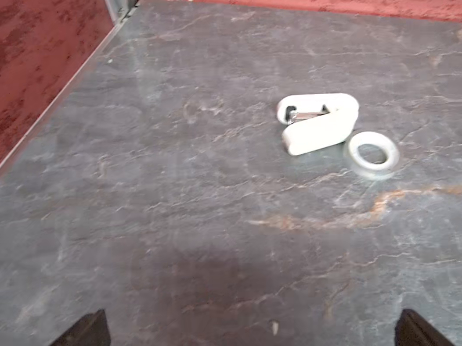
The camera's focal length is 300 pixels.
<question>Tell me which way, left or right, the TCP should go for the smooth white plastic stapler at (319, 123).</question>
<answer>Right.</answer>
<question>Is the gripper going to be short of the smooth white plastic stapler at (319, 123) even after moving 30 cm in the direction it points? (yes/no)</question>
<answer>No.</answer>
